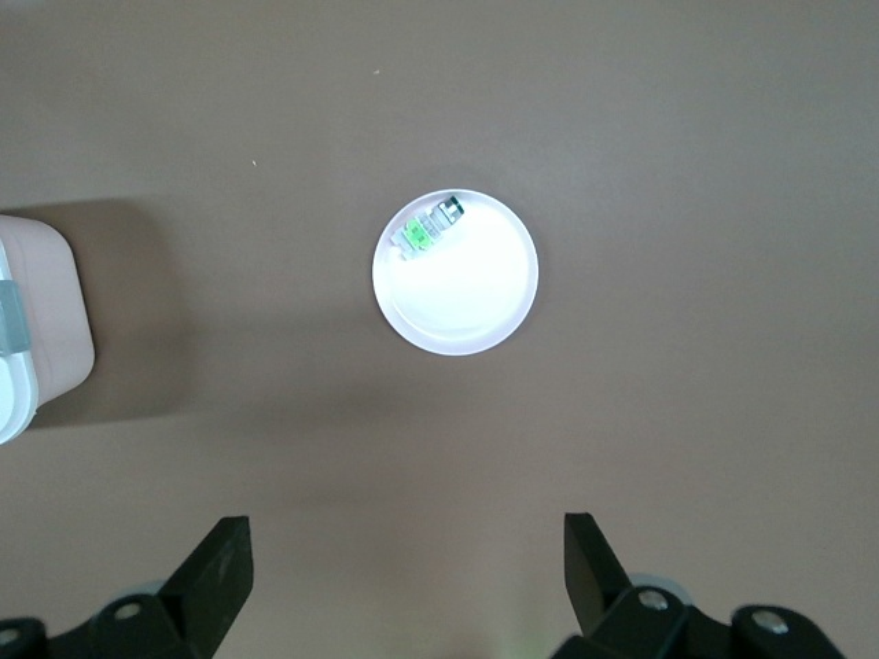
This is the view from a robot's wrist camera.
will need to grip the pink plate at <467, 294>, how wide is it 18.7 cm
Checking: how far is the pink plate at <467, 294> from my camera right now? 61.2 cm
